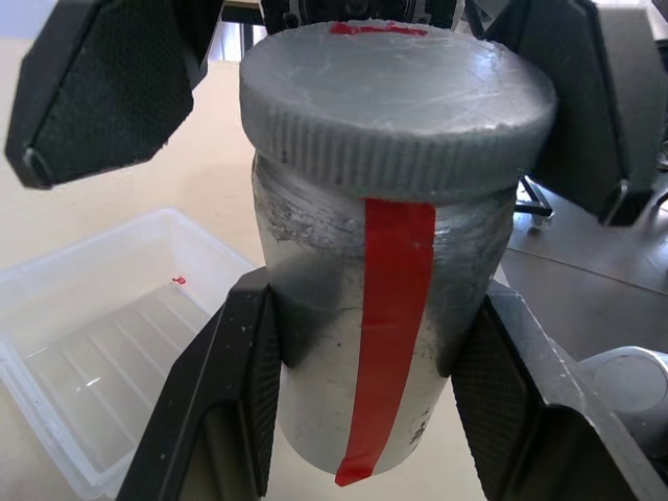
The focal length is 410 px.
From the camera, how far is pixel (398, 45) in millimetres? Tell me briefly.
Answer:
In this image, the depth of pixel (398, 45) is roughly 66 millimetres.
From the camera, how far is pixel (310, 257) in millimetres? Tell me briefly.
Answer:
In this image, the depth of pixel (310, 257) is roughly 62 millimetres.
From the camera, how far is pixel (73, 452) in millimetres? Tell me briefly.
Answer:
In this image, the depth of pixel (73, 452) is roughly 143 millimetres.
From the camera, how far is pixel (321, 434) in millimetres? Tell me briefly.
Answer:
In this image, the depth of pixel (321, 434) is roughly 91 millimetres.
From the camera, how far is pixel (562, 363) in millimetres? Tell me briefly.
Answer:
In this image, the depth of pixel (562, 363) is roughly 62 millimetres.
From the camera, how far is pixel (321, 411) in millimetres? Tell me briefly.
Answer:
In this image, the depth of pixel (321, 411) is roughly 85 millimetres.
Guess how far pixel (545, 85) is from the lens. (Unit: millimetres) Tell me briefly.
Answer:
The depth of pixel (545, 85) is 61 millimetres.
